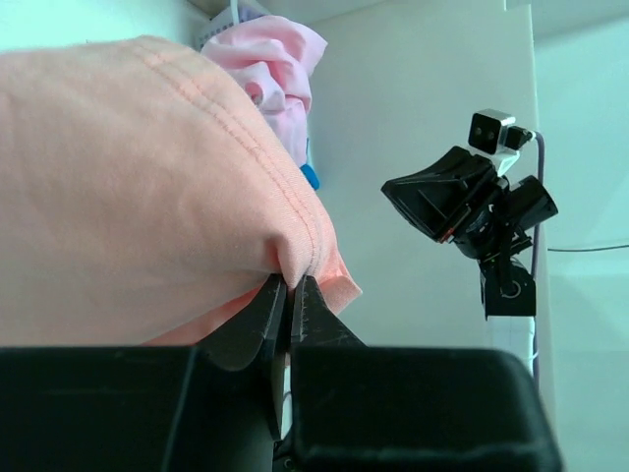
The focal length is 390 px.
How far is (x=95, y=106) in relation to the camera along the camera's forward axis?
0.524 feet

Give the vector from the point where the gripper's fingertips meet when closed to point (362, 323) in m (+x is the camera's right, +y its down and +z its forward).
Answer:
(0.127, 0.167, 0.703)

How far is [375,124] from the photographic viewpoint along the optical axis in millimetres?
788

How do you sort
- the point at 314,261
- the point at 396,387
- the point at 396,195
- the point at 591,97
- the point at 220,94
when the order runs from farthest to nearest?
the point at 591,97 > the point at 396,195 > the point at 220,94 > the point at 314,261 > the point at 396,387

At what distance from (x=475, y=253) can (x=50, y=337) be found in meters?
0.438

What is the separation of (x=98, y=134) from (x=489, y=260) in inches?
17.52

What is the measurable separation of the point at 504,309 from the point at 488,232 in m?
0.097

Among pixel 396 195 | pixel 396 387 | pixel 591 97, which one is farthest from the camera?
pixel 591 97

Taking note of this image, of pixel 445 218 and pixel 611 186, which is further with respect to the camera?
pixel 611 186

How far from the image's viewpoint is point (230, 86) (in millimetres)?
170

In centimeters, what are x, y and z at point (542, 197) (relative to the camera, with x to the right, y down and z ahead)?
(27.8, -5.0, 45.2)

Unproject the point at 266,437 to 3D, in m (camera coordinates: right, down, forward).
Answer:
(-0.009, 0.042, 0.083)

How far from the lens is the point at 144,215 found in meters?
0.157

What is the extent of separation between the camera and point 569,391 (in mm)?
1191

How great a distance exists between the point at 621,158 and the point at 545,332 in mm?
789

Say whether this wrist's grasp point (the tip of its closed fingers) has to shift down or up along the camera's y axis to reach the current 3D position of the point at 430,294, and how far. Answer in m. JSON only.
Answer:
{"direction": "down", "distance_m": 0.097}

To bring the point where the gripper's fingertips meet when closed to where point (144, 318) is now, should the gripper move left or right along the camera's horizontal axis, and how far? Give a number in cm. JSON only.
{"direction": "left", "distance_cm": 6.8}

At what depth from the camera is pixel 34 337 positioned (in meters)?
0.182

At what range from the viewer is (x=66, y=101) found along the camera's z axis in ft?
0.522

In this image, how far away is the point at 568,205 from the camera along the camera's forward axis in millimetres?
1251

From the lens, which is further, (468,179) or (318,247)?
(468,179)

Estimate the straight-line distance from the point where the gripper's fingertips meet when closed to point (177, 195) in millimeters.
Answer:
58

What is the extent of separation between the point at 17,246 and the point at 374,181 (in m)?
0.705

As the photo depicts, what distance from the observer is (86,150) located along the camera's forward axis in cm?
15.6

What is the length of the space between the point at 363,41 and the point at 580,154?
2.938 feet

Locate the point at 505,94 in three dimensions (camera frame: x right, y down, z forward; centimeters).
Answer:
(37.0, -26.9, 71.1)
